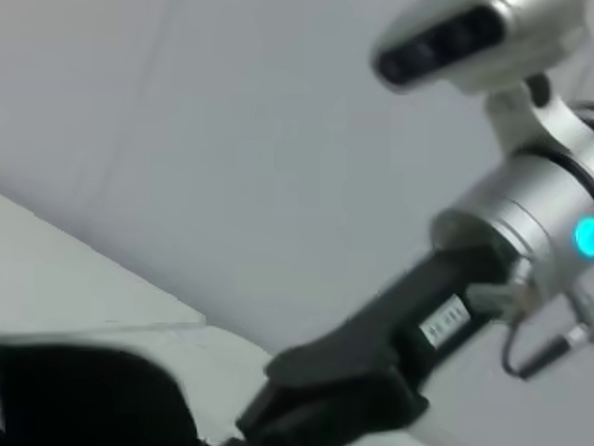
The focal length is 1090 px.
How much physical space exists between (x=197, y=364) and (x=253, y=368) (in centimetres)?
7.2

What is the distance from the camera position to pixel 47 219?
1.032 meters

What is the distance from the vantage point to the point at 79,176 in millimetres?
1020

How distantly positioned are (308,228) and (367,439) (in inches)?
7.72

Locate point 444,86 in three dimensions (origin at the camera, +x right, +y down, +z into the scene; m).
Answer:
(0.118, -0.109, 0.907)

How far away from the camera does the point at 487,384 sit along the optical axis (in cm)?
89.5

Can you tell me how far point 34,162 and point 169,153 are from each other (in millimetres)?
144

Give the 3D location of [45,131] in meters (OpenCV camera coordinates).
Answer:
(-0.239, -0.088, 1.031)

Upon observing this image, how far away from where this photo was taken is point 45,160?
3.385 feet

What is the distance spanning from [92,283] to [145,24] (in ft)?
0.827

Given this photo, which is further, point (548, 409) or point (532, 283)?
point (548, 409)

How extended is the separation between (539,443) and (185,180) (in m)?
0.377

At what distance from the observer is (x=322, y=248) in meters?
0.940

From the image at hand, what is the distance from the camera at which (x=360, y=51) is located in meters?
0.931

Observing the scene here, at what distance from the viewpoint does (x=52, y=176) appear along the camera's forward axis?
1.030 m

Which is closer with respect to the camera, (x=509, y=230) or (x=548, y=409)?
(x=509, y=230)

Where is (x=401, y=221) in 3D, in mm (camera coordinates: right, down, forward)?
(86, -1, 917)

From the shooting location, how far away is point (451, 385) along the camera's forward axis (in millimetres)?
902

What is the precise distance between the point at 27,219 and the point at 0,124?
108mm

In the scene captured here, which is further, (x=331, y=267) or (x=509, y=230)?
(x=331, y=267)

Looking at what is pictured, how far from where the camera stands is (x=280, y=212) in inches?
37.54
